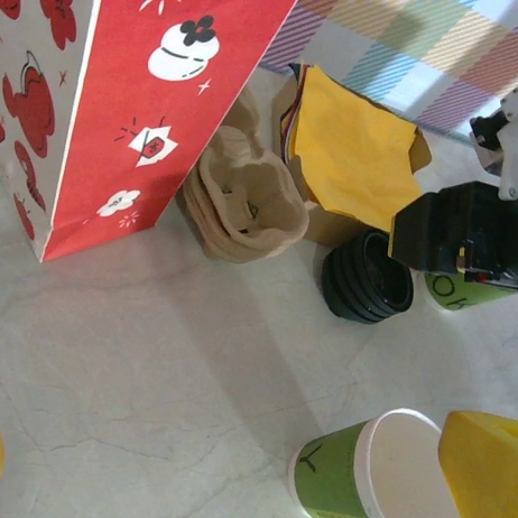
In the picture, would the red paper bag @ (101, 100) be moved right or left to get to the paper cup @ (342, 490)?
right
Which vertical direction in image space increases the gripper's clearance from the paper cup @ (342, 490)?
up
can you tell me if the red paper bag @ (101, 100) is down or up from the paper cup @ (342, 490) in the picture?
up
